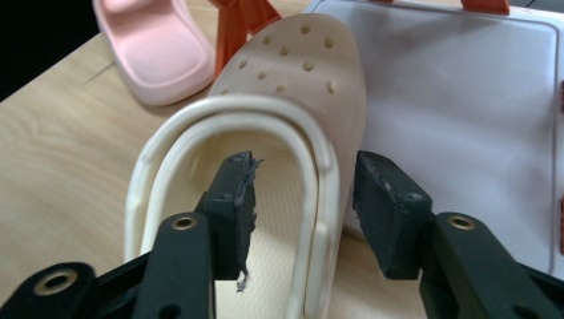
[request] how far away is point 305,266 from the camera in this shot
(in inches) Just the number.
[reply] 4
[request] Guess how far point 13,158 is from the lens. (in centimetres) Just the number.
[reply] 27
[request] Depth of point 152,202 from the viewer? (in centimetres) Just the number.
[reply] 13
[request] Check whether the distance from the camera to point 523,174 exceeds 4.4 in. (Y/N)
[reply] Y
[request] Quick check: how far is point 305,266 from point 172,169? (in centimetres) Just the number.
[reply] 7
